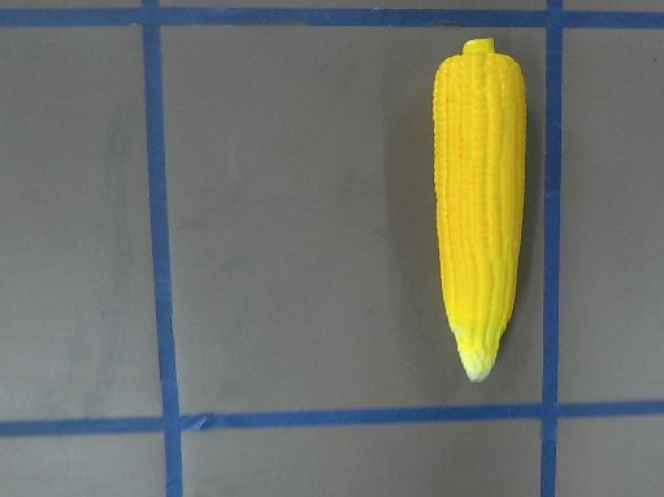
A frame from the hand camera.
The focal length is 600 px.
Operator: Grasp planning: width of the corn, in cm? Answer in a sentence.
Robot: Edge to edge, the corn spans 4.7cm.
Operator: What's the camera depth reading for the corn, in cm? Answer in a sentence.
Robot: Looking through the camera, the corn is about 31.4cm away.
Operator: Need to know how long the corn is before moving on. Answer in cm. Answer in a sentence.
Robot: At full length, the corn measures close to 19.0cm.
